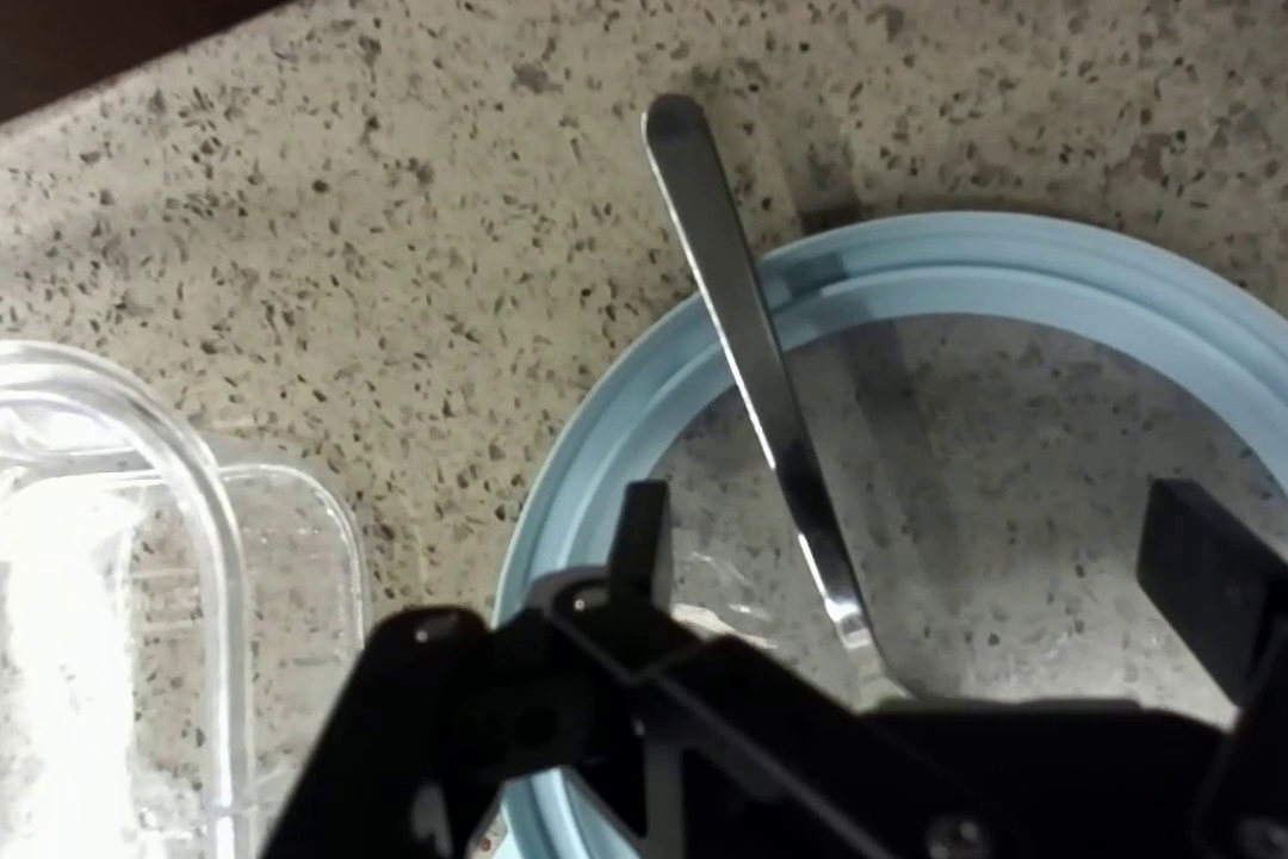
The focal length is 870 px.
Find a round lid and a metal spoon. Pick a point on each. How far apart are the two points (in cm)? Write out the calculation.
Round lid: at (983, 243), depth ~ 17.9 cm
Metal spoon: at (744, 322), depth ~ 17.5 cm
Gap in the image plane ~ 5.2 cm
Depth gap = 17.9 - 17.5 = 0.4 cm
Total distance = sqrt(gap in the image plane**2 + depth gap**2) = sqrt(5.2**2 + 0.4**2) = 5.2 cm
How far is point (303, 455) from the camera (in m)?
0.207
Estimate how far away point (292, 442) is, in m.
0.208
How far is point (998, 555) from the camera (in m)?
0.185
